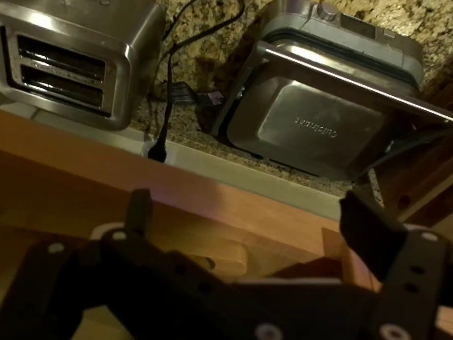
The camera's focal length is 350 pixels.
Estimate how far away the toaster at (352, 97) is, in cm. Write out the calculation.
Physical size ≈ 27.7 cm
Edges: (319, 175), (382, 28)
Size in pixels = √((382 - 319)² + (175 - 28)²) = 160 px
Distance = focal length · physical size / size in pixels = 350 · 27.7 / 160 = 60.6 cm
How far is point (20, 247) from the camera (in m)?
0.36
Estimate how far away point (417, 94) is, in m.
0.58
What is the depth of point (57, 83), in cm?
62.1
